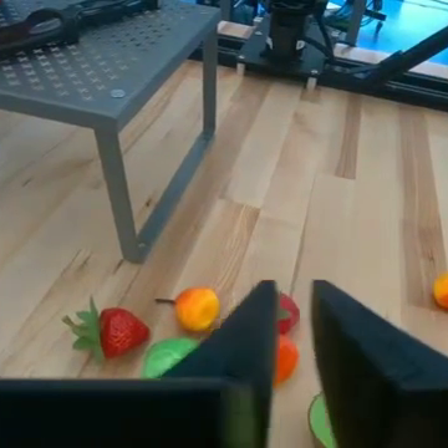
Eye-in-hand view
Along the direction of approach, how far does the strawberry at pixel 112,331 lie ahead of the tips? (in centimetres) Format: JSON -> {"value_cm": 11.8}
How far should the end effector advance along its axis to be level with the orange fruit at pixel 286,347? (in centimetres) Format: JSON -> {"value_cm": 12.0}
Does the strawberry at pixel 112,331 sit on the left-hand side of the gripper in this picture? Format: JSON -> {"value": true}
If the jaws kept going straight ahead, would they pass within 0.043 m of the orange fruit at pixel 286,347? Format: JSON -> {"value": false}
